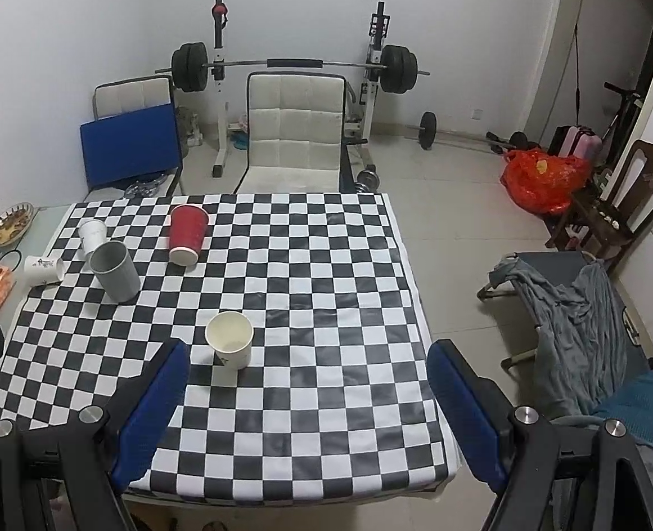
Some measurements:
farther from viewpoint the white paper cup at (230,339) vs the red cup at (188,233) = the red cup
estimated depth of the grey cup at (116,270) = 594 mm
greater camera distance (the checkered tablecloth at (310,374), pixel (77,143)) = pixel (77,143)
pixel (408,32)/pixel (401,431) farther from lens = pixel (408,32)
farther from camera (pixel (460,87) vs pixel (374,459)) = pixel (460,87)
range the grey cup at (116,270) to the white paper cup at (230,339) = 268 mm
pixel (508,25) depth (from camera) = 2064 mm
